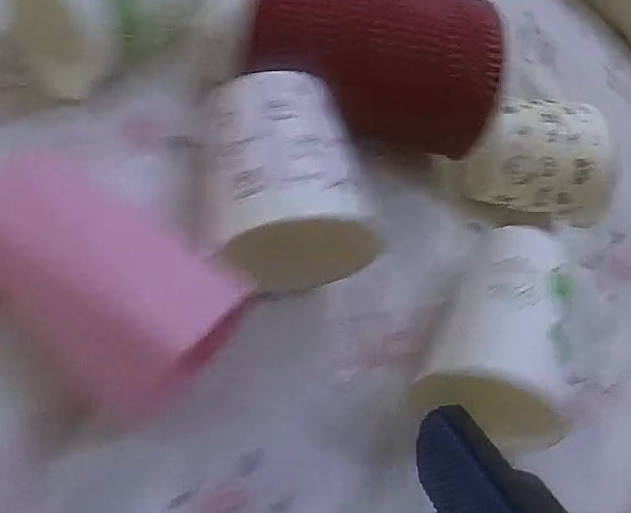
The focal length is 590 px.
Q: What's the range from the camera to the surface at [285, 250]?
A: About 0.214m.
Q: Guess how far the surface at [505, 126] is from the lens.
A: About 0.270m.
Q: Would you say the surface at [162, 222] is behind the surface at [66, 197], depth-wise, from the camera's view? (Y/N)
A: Y.
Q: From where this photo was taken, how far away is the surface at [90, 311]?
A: About 0.168m.
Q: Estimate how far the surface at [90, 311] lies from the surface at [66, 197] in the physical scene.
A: About 0.043m.
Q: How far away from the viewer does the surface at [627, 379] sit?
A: About 0.306m.
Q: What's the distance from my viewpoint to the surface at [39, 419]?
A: About 0.199m.
